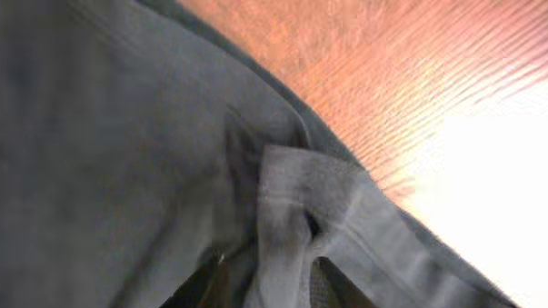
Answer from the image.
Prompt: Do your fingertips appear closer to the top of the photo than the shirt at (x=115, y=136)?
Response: No.

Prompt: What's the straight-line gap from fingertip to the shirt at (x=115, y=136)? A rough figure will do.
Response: Approximately 13 centimeters.

